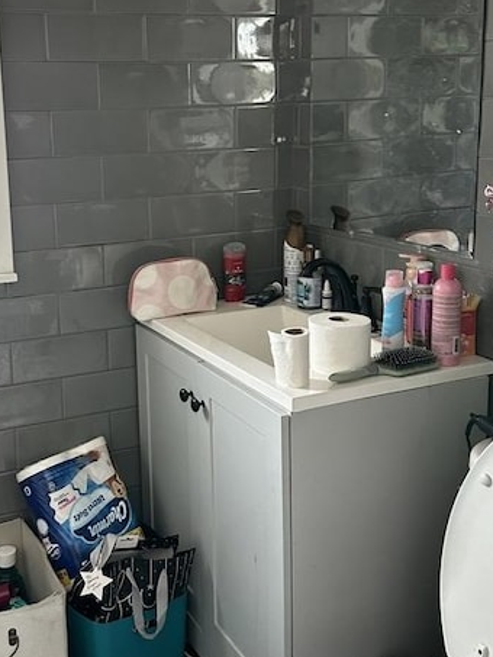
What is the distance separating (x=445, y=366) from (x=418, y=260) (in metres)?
0.28

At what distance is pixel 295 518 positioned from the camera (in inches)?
75.1

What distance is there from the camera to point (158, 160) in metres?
2.48

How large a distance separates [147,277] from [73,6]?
731 mm

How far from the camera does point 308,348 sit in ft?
6.26

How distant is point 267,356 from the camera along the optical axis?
249 cm

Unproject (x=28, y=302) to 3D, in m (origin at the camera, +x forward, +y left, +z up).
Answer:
(2.40, 0.58, 0.07)

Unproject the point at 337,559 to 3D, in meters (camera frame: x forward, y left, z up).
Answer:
(1.98, -0.19, -0.49)

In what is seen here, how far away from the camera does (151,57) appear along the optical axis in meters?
2.40

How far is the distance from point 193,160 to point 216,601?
1162 millimetres

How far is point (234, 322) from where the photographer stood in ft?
8.13

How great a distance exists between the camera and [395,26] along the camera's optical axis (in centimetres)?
220

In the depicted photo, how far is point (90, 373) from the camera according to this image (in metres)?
2.52

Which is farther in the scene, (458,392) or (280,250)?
(280,250)

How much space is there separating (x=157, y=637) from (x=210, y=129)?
1340 millimetres

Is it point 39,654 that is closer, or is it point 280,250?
point 39,654

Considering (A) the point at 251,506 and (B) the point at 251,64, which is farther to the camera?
(B) the point at 251,64

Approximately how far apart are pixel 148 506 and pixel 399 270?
997 mm

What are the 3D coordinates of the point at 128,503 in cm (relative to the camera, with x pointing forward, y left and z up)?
(240, 31, -46)

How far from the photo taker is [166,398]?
7.91ft

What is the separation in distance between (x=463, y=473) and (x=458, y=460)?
0.03 m
